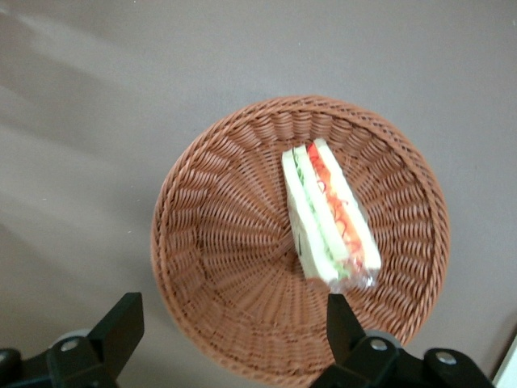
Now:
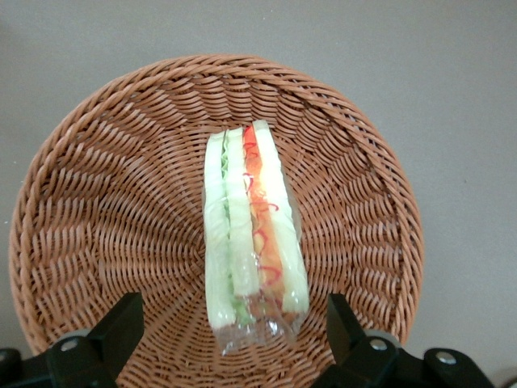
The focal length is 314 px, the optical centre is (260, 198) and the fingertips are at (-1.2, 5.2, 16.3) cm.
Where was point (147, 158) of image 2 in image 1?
[233, 173]
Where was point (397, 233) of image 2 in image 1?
[428, 212]
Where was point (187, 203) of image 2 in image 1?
[267, 205]
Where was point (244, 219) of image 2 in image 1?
[326, 212]
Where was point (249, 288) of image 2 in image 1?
[342, 256]
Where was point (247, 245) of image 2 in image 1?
[334, 229]
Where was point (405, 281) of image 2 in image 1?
[437, 246]
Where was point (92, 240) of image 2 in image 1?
[197, 239]
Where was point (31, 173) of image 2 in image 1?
[162, 194]
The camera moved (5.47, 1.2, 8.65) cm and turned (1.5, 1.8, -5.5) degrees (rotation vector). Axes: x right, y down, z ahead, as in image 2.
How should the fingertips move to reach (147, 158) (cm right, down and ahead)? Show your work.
In image 1: (233, 173)
Lens distortion: small
Corrected for the turn = (233, 173) rotated by (-1.5, -1.8, 5.5) degrees = (225, 178)
Shift in x = 225 − 147 = 78 px
Pixels from centre = 225 − 260 = -35 px
Depth = (focal length × move right − pixels from centre × move ahead) / shift = (314 × 5.47 − (-35) × 8.65) / 78 = (1717.58 − (-302.75)) / 78 = 2020.33 / 78 = 25.9 cm
Right of the camera = (x − centre x) × depth / focal length = (147 − 260) × 25.9 / 314 = -9.3 cm
Down from the camera = (y − centre y) × depth / focal length = (158 − 198) × 25.9 / 314 = -3.3 cm
From the fingertips = (right, down, depth) − fingertips = (-9.3, -3.3, 25.9) − (-1.2, 5.2, 16.3) = (-8.1, -8.5, 9.6) cm
If I closed now, would that point be between the fingertips? no
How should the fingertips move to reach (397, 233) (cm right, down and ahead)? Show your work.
In image 1: (428, 212)
Lens distortion: small, but the point shifts too little to triangulate reliably
Depth by eye ≈ 22.3 cm
Right of the camera = (x − centre x) × depth / focal length = (397 − 260) × 22.3 / 314 = 9.7 cm
Down from the camera = (y − centre y) × depth / focal length = (233 − 198) × 22.3 / 314 = 2.5 cm
From the fingertips = (right, down, depth) − fingertips = (9.7, 2.5, 22.3) − (-1.2, 5.2, 16.3) = (10.9, -2.7, 6.0) cm
If I closed now, would that point be between the fingertips? no
